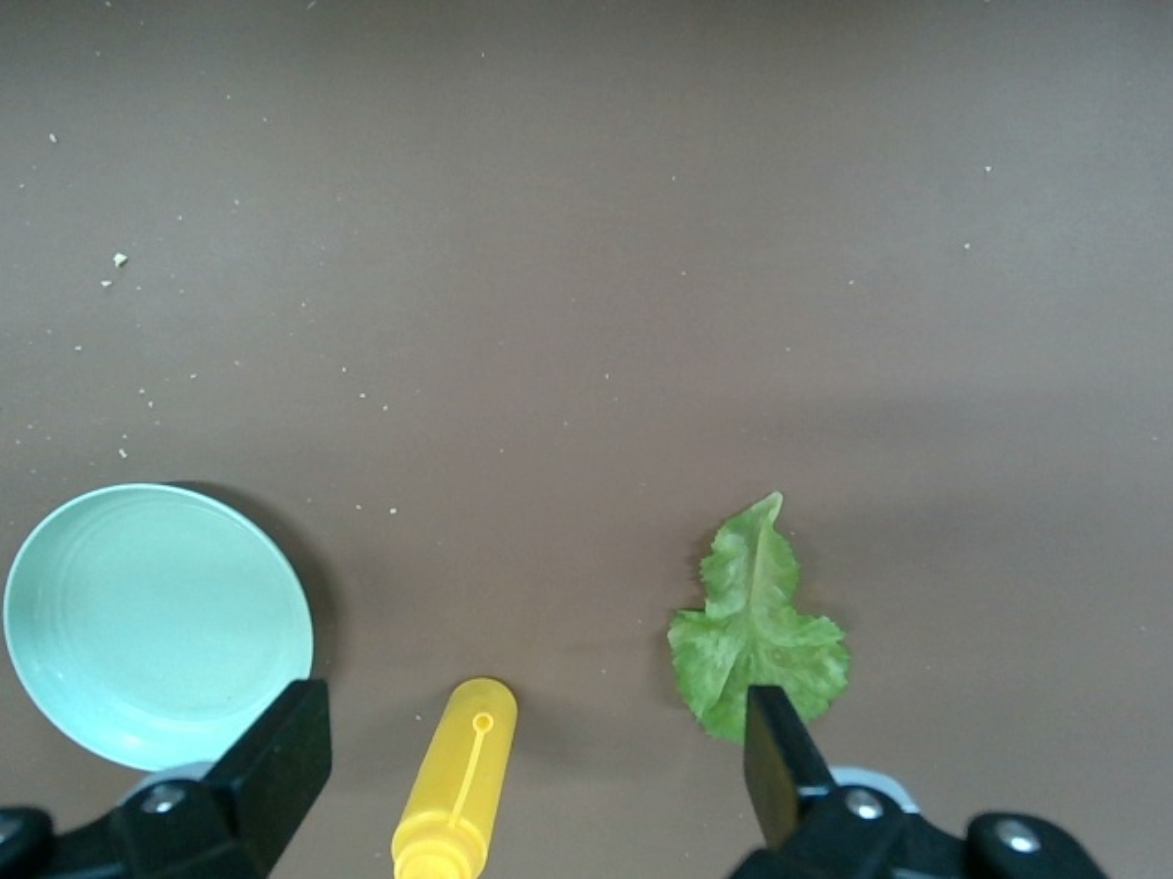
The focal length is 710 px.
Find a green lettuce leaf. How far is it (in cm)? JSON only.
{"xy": [746, 640], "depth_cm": 46.3}
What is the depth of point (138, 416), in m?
0.453
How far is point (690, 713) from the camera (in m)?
0.486
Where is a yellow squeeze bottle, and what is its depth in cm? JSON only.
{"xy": [442, 837], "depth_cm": 34.0}
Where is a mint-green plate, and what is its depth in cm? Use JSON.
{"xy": [156, 612], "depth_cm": 46.8}
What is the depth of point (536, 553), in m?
0.466
